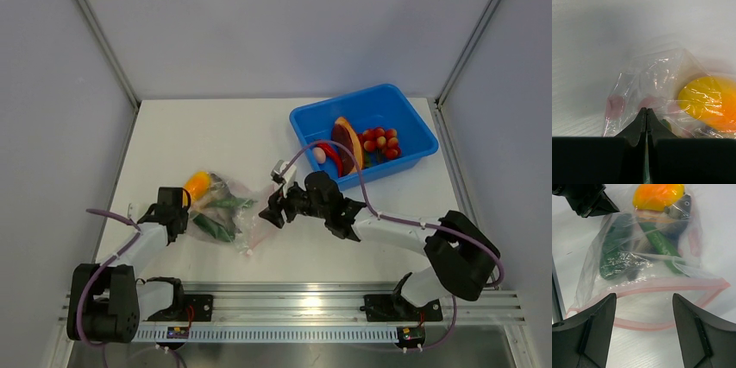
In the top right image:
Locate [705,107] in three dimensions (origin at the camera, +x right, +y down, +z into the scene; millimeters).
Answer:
(69, 17, 166)

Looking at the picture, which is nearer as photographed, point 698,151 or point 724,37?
point 698,151

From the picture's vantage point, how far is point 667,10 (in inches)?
5.30

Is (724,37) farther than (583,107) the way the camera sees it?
Yes

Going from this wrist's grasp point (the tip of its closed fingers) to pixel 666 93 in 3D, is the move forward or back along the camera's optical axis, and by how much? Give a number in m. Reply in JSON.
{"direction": "forward", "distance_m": 0.021}

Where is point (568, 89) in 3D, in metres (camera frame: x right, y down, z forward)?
(-0.060, -0.002, 0.121)

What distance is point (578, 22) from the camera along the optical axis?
10.8 centimetres

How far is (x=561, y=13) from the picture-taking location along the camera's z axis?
0.335 feet

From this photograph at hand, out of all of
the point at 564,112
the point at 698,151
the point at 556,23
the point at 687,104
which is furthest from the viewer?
the point at 687,104

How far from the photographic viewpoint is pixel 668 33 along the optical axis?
14.3cm

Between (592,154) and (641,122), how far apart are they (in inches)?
2.92

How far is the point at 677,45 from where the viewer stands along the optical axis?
0.153 m

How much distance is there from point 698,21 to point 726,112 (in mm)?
107

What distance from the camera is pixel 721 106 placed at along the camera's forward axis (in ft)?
0.549

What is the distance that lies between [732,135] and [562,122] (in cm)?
22.7

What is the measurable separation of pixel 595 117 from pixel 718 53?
165mm

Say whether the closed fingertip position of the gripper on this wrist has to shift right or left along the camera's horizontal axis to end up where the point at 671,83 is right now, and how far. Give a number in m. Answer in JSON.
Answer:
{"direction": "right", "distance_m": 0.027}

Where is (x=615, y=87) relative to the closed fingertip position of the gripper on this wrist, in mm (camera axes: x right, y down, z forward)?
(-30, -25, -10)

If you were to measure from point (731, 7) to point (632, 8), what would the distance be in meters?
0.125

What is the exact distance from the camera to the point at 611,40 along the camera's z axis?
123 millimetres

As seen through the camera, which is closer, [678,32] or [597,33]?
[597,33]

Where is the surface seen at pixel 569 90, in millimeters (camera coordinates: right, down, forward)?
(-59, -1, 122)

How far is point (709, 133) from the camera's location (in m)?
0.215

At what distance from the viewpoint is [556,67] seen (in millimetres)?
112

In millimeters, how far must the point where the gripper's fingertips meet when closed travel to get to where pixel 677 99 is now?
48

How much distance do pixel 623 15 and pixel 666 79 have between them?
7.5 cm

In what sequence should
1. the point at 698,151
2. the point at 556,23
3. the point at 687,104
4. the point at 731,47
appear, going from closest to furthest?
the point at 698,151, the point at 556,23, the point at 687,104, the point at 731,47
